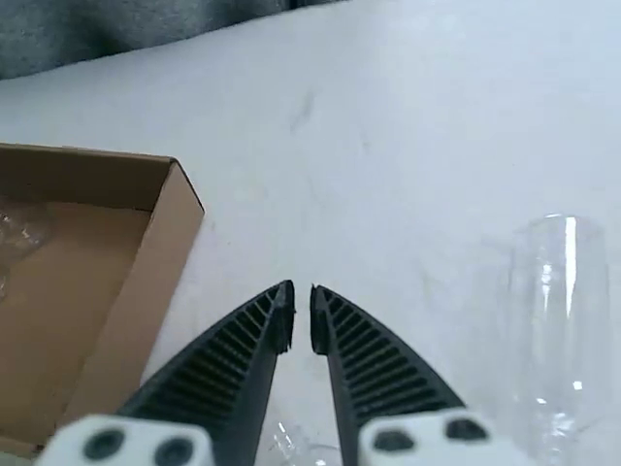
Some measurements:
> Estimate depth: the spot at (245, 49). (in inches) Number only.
14.7
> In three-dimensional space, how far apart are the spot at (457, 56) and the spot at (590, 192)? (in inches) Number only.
5.7
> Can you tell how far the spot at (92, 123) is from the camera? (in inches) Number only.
13.9
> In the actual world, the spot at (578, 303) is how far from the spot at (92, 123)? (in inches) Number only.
14.0
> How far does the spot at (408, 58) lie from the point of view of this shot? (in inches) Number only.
13.6
